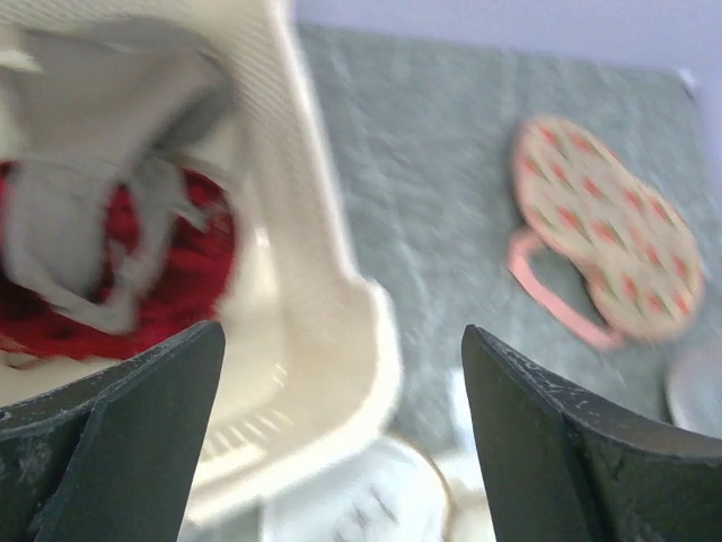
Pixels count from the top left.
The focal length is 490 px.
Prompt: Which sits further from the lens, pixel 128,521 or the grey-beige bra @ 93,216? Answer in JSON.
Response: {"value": "grey-beige bra @ 93,216"}

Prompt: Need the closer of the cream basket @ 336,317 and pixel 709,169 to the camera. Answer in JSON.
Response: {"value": "cream basket @ 336,317"}

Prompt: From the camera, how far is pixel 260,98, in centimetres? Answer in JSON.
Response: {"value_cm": 37.5}

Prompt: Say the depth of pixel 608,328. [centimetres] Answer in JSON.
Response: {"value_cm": 57.2}

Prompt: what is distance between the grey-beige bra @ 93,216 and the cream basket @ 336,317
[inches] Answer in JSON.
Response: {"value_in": 7.2}

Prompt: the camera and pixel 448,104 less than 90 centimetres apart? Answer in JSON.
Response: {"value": true}

